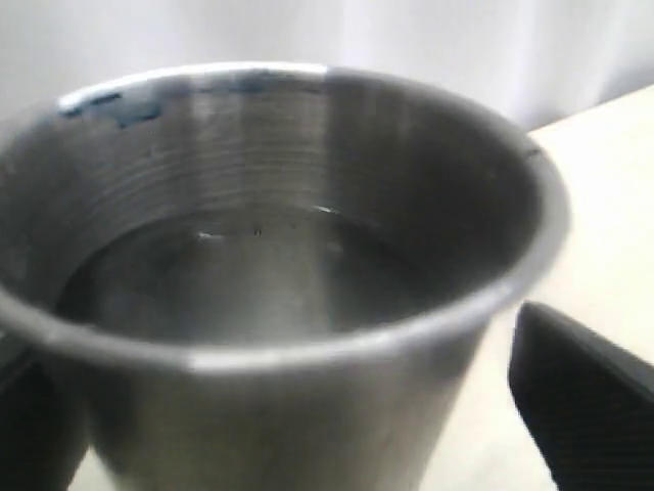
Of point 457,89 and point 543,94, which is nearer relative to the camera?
point 457,89

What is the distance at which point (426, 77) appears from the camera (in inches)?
12.32

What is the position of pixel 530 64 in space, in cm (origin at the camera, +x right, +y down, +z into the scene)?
(15.4, -11.8, 37.9)

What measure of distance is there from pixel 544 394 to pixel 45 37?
187 millimetres

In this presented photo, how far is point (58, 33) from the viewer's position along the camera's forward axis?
17.8 centimetres

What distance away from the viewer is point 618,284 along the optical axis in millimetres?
247

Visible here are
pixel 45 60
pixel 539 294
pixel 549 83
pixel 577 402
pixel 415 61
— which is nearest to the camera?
pixel 577 402

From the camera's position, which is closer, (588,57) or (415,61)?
(415,61)

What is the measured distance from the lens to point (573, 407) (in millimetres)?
83

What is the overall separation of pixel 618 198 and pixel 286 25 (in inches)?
8.96

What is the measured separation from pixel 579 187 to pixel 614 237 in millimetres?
54

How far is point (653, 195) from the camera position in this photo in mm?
316

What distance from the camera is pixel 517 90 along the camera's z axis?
38.4cm

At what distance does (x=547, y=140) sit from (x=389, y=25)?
17.8 cm

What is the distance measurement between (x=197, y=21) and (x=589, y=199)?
248 mm

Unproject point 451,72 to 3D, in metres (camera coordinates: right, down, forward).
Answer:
(0.081, -0.097, 0.325)

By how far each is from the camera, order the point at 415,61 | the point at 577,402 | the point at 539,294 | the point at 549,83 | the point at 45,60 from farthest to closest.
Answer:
the point at 549,83
the point at 415,61
the point at 539,294
the point at 45,60
the point at 577,402

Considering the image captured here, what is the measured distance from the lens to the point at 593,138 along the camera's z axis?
386 mm

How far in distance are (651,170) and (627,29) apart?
0.548ft

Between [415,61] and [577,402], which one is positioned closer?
[577,402]

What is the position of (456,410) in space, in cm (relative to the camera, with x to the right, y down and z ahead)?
(4.9, 7.0, 18.8)

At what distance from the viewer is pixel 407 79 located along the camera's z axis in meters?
0.299

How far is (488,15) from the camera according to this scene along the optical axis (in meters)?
0.322
